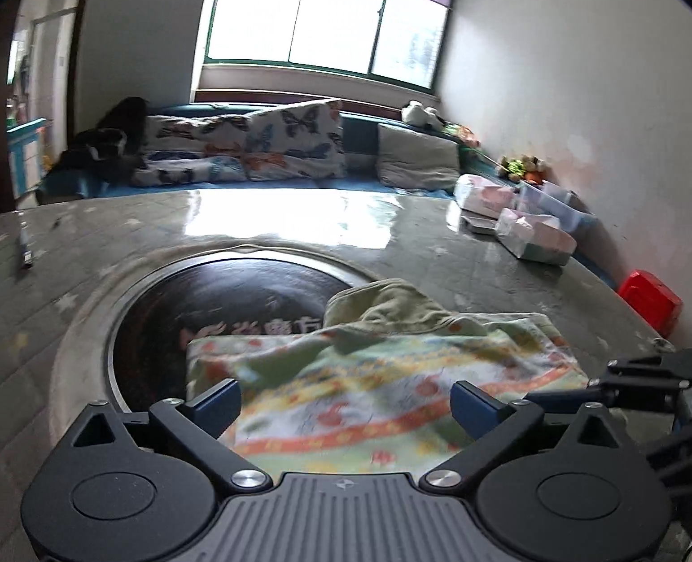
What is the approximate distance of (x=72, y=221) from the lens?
34.4cm

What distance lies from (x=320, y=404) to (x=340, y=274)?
173 millimetres

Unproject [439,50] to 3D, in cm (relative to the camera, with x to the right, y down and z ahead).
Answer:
(87.0, -219.6, 251.6)

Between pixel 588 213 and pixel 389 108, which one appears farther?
pixel 389 108

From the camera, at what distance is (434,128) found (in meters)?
2.122

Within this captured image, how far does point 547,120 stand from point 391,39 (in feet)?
5.087

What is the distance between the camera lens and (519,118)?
6.273ft

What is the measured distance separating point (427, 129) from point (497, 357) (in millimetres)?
2238

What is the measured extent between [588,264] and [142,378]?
76.47 inches

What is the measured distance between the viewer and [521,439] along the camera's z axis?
74 mm

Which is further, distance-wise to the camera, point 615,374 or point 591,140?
point 591,140

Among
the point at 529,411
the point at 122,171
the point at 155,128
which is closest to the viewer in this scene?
the point at 529,411

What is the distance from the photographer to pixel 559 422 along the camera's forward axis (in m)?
0.080

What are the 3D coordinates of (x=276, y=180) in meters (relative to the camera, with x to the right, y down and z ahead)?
(-0.355, -0.520, 1.645)

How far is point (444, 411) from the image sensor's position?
17.9 centimetres

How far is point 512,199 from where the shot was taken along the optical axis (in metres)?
0.616

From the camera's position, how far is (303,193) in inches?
20.76

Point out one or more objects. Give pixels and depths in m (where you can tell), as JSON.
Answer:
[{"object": "red box", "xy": [649, 301]}, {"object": "bright window", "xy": [326, 27]}, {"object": "grey quilted table", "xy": [434, 229], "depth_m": 0.496}, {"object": "sofa", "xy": [362, 139], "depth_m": 1.952}, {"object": "dark round inset", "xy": [219, 301], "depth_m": 0.272}, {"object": "folded garment", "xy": [380, 382], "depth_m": 0.198}]
